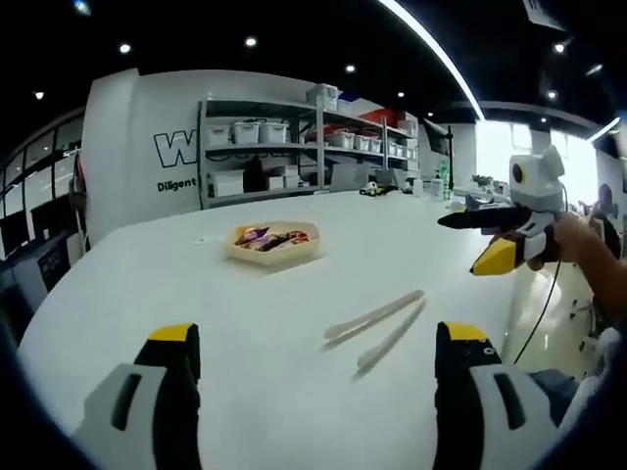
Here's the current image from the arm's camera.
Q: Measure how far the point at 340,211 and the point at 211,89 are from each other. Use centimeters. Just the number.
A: 264.5
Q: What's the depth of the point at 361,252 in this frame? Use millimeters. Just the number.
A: 402
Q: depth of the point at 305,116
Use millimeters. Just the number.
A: 2693
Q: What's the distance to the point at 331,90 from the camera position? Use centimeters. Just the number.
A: 243.7
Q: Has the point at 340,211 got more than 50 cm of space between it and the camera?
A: Yes.
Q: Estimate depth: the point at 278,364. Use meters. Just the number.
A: 0.152
